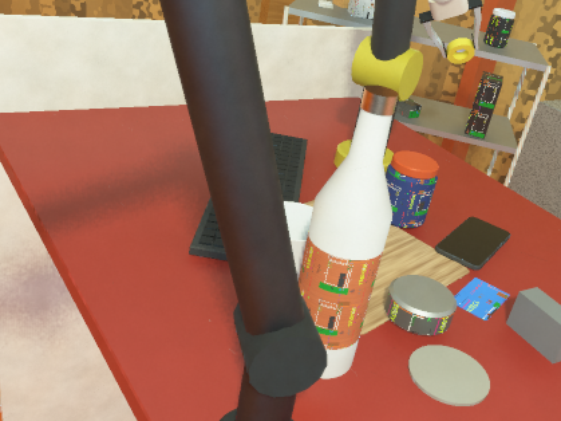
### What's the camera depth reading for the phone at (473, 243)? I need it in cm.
~94.5 centimeters

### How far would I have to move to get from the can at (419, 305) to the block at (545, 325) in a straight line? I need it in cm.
~15.6 centimeters

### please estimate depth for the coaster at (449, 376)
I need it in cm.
~68.1 centimeters

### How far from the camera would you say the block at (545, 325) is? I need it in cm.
~73.6 centimeters

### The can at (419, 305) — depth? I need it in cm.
~73.5 centimeters

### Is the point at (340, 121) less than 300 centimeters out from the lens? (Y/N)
Y

